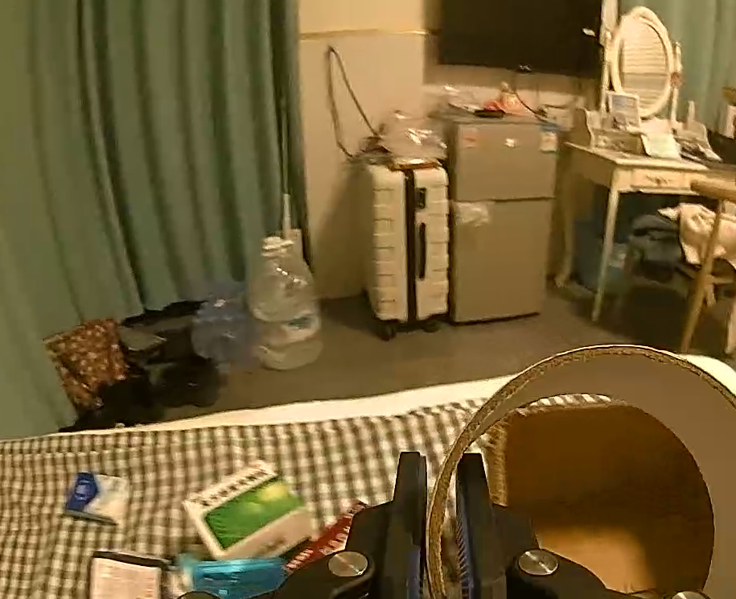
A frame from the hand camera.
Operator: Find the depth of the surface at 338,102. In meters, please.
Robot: 1.85
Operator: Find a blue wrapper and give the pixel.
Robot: 235,574
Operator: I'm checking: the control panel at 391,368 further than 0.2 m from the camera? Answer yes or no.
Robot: no control panel visible
